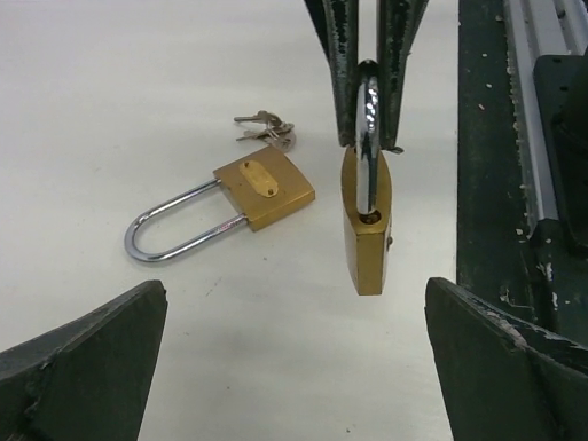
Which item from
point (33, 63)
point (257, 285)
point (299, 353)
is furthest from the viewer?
point (33, 63)

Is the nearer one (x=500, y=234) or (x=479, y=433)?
(x=479, y=433)

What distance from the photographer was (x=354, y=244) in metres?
0.149

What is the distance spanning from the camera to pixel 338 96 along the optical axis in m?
0.131

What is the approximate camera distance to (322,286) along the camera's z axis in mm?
242

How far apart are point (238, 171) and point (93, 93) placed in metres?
0.203

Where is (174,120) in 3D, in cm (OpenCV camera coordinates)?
(-9.6, -8.0, 36.2)

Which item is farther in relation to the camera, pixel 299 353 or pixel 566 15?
pixel 566 15

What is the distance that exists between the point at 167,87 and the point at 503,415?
379 mm

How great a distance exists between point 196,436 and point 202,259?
0.100m

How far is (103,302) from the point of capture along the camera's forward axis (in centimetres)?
25.0

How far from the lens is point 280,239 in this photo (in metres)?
0.267

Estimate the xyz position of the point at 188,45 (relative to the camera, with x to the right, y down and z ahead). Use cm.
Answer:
(-10.5, -17.4, 44.8)

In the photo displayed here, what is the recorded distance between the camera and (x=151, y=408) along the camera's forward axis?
0.206m

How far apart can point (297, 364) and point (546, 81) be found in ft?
0.914

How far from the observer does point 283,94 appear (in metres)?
0.370

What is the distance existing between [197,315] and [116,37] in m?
0.370

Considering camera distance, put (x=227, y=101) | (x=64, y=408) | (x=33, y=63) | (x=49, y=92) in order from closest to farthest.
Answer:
1. (x=64, y=408)
2. (x=227, y=101)
3. (x=49, y=92)
4. (x=33, y=63)

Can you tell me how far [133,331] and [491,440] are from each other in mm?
91

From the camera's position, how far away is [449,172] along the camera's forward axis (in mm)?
291

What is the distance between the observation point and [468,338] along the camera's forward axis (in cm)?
10.9

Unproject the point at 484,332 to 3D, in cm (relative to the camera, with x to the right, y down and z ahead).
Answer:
(4.3, 2.6, 10.0)

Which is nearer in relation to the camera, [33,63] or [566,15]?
[566,15]
